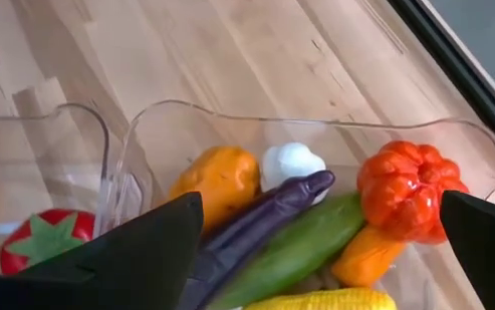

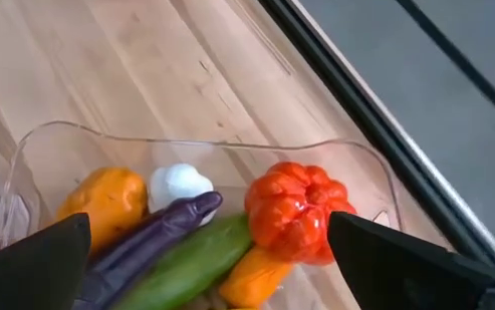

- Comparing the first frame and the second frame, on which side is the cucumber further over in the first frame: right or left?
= right
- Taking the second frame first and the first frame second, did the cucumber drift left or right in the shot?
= right
